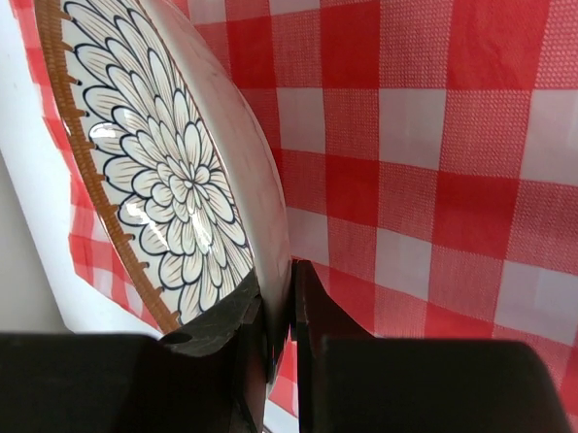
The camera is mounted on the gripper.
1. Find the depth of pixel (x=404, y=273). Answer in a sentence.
The distance between the lens and pixel (x=404, y=273) is 18.0 centimetres.
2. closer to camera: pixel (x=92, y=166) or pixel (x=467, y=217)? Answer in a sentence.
Of pixel (x=92, y=166) and pixel (x=467, y=217), nearest the camera position is pixel (x=467, y=217).
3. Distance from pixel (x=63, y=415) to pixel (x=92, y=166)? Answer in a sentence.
The distance from pixel (x=92, y=166) to pixel (x=63, y=415) is 24.3 centimetres.
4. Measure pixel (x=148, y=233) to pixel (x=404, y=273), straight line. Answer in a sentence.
The estimated distance from pixel (x=404, y=273) to pixel (x=148, y=233) is 16.3 centimetres.
